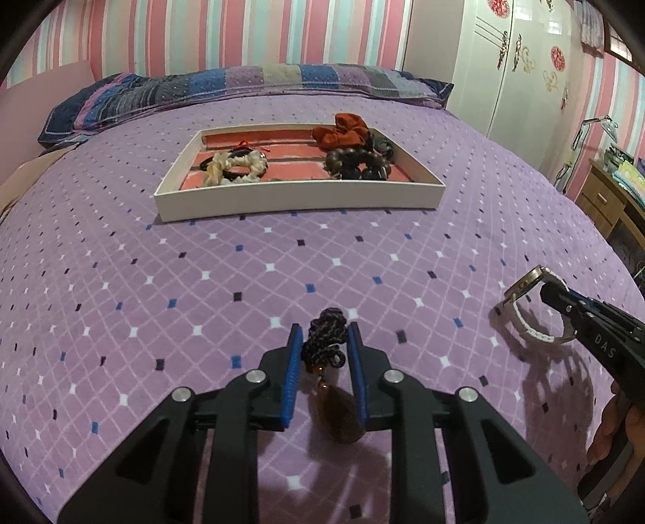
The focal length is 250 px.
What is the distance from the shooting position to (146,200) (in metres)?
0.26

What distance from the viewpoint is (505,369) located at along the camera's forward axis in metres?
0.14

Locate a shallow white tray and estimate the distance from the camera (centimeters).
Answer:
[298,200], 24.6 centimeters

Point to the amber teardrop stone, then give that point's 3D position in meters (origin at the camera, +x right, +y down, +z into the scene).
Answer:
[339,415], at (0.008, 0.071, 0.101)

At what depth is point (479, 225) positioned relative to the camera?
27.6 centimetres

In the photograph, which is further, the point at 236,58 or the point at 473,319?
the point at 236,58

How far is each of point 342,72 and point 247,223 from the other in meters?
1.10

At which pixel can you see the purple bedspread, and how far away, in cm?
(282, 262), 19.9 cm

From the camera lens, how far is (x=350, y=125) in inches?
15.18

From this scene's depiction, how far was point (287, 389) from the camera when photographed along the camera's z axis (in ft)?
0.24

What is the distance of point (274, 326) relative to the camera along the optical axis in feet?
0.52

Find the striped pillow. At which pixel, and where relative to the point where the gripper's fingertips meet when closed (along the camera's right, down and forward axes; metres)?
[242,89], offset (-0.335, -0.766, 0.676)

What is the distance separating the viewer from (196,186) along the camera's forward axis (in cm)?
28.0

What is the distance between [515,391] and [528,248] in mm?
214

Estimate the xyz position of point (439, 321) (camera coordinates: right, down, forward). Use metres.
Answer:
(0.087, 0.043, 0.169)

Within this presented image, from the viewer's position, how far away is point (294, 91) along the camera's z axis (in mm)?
866

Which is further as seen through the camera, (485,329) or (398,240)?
(398,240)

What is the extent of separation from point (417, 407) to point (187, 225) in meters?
0.25

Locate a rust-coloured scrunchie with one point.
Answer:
(343,133)

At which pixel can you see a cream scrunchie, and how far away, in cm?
[234,167], 27.5 cm

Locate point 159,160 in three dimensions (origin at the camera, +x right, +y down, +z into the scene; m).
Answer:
(-0.298, -0.190, 0.350)

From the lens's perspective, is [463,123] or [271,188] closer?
[271,188]

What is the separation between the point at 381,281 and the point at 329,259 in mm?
46
